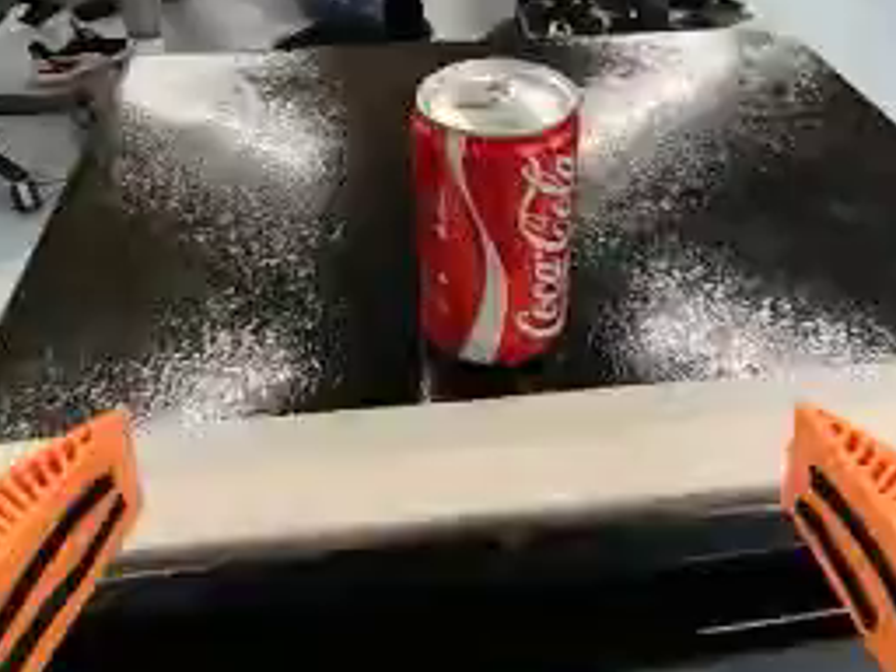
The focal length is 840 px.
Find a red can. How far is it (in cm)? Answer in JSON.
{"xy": [495, 218], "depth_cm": 27.5}
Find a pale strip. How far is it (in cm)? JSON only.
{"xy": [537, 460], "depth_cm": 27.5}
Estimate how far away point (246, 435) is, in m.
0.279
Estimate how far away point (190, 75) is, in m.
0.526
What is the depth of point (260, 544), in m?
0.248
